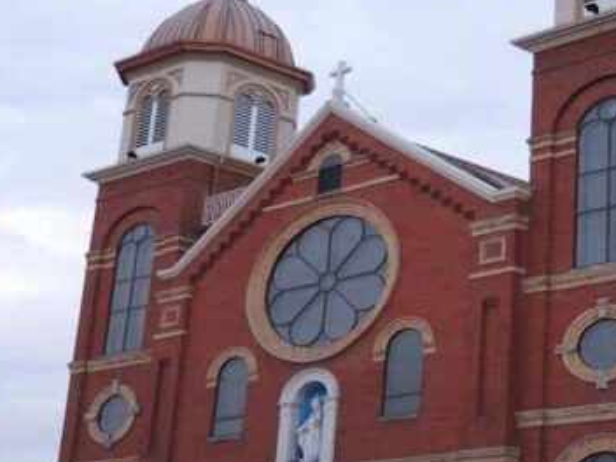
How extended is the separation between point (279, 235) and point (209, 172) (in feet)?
16.2

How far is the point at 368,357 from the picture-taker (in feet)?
99.6

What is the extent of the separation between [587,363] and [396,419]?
4903 mm

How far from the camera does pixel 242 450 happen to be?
1274 inches

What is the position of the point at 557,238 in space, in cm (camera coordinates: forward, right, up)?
(2772, 505, -14)

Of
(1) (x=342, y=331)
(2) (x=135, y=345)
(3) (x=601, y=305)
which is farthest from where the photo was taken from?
(2) (x=135, y=345)

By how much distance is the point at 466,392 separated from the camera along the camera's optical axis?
2764 cm

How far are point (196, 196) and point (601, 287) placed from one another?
14316 millimetres

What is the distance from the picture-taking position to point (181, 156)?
124 feet

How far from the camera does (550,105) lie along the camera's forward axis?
28945mm

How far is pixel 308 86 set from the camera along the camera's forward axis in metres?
39.9

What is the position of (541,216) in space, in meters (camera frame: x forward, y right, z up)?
(28.20, 4.80, 0.32)

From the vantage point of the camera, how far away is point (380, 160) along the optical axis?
104ft

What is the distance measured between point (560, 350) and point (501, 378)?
1.37 m

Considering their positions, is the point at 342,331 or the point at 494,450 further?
the point at 342,331

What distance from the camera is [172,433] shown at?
3420cm

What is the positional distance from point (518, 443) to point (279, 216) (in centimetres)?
977

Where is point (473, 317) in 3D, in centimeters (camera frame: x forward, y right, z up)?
(2811, 337, -177)

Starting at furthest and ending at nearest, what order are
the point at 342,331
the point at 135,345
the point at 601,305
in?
1. the point at 135,345
2. the point at 342,331
3. the point at 601,305

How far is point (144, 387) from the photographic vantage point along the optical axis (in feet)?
119

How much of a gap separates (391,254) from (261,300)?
4166 millimetres

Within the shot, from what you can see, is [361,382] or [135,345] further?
[135,345]

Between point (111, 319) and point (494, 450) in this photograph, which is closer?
point (494, 450)
